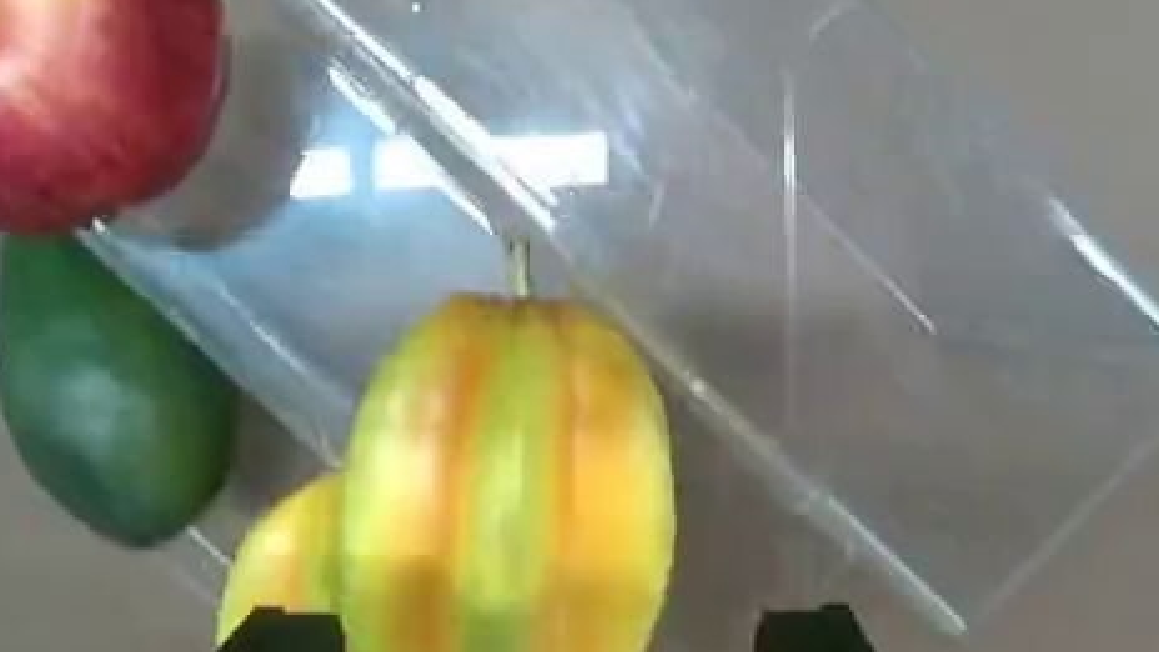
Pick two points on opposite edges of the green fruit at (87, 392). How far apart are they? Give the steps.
Physical span ≈ 5.2 cm
Opposite edges: (25, 461), (158, 315)
Apparent span = √((158 - 25)² + (461 - 315)²) = 197 px
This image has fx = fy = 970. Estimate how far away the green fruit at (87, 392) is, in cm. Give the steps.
Depth = focal length × physical span / apparent span = 970 × 5.2 / 197 = 25.6 cm
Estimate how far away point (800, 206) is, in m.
0.336
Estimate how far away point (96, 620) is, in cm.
33.9
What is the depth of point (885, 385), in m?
0.343
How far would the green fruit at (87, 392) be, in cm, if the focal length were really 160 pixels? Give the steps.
Depth = focal length × physical span / apparent span = 160 × 5.2 / 197 = 4.2 cm
